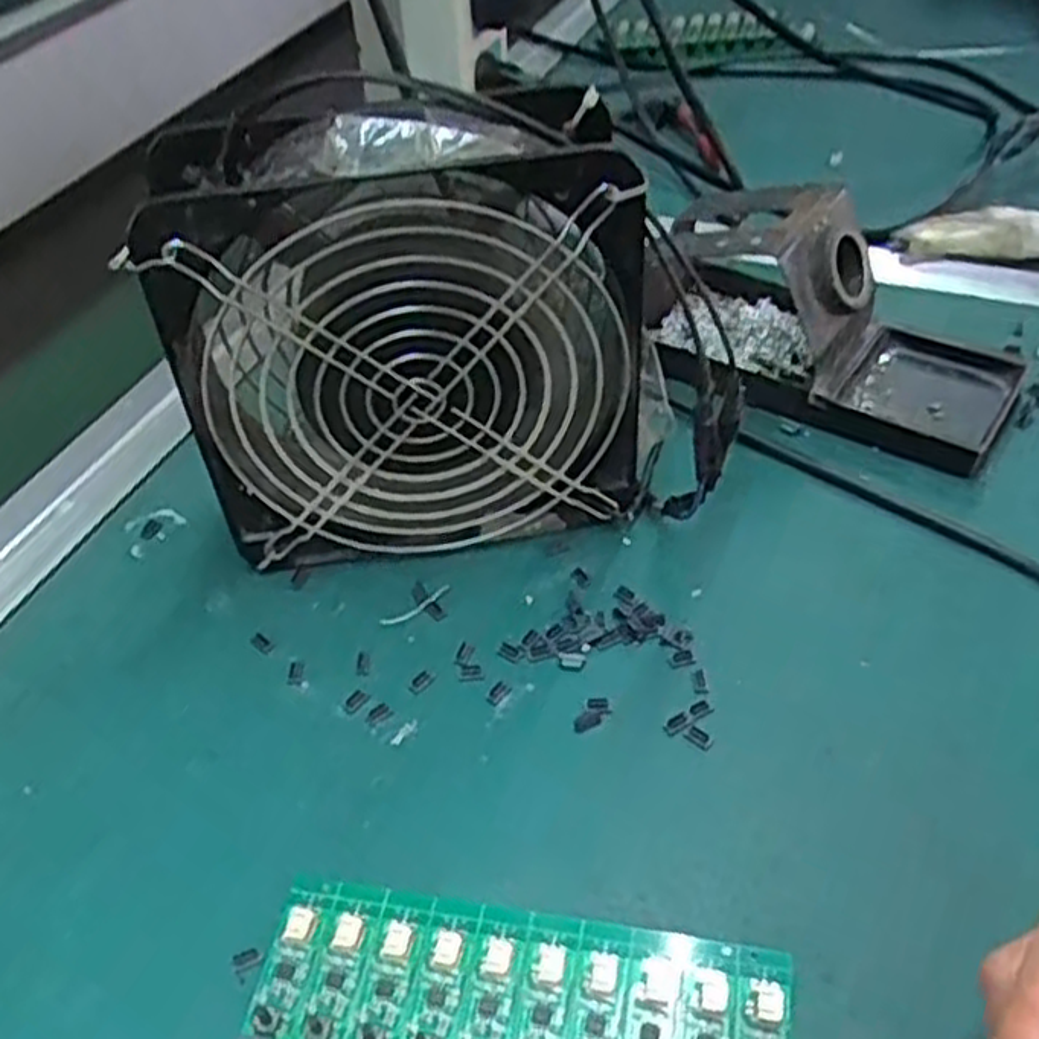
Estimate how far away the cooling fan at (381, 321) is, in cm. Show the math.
Edges: (112, 265), (644, 265)
Real span ≈ 18.4 cm
Span in the image = 644 − 112 = 532 px
Focal length ≈ 1010 px
Distance = focal length × real span ÷ span in the image = 1010 × 18.4 ÷ 532 = 34.9 cm
